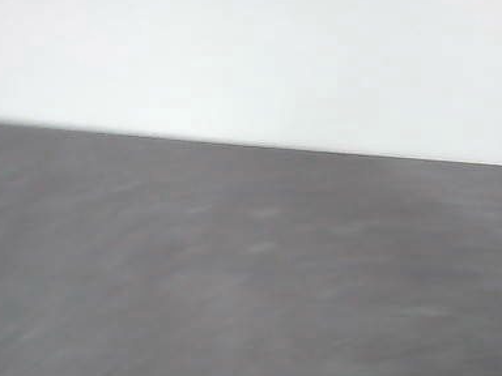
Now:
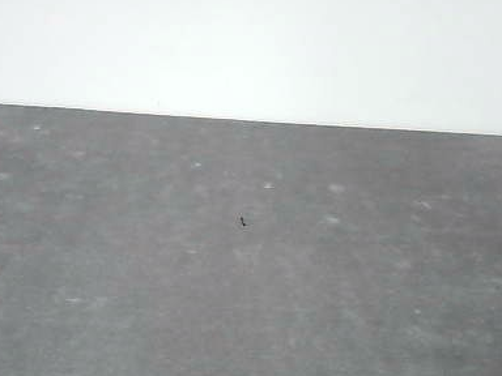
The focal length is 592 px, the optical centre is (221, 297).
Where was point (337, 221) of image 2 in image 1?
[265, 248]
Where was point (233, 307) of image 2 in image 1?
[167, 339]
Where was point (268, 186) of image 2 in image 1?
[199, 209]
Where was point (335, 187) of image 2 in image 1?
[262, 212]
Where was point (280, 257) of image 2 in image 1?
[212, 286]
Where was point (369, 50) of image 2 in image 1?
[297, 76]
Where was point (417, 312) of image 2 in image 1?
[340, 342]
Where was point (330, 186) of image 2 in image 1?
[257, 210]
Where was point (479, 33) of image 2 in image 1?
[398, 65]
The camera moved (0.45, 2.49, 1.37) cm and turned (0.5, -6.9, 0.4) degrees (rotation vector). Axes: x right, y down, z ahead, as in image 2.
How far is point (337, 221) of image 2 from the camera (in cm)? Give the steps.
Same point in image 1: (265, 248)
Lens distortion: small
Without the rotation = (265, 248) rotated by (-0.5, 6.9, -0.4) degrees = (337, 252)
Disparity in y = 252 − 221 = 31 px
Pixels from centre = 252 − 297 = -45 px
Depth = (focal length × move down − pixels from centre × move ahead) / disparity = (592 × 2.49 − (-45) × 1.37) / 31 = (1474.08 − (-61.65)) / 31 = 1535.73 / 31 = 49.5 cm
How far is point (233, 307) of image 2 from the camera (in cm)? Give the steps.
Same point in image 1: (167, 339)
Lens distortion: small
Without the rotation = (167, 339) rotated by (-0.5, 6.9, -0.4) degrees = (239, 344)
Disparity in y = 344 − 307 = 37 px
Pixels from centre = 344 − 297 = 47 px
Depth = (focal length × move down − pixels from centre × move ahead) / disparity = (592 × 2.49 − 47 × 1.37) / 37 = (1474.08 − 64.39) / 37 = 1409.69 / 37 = 38.1 cm
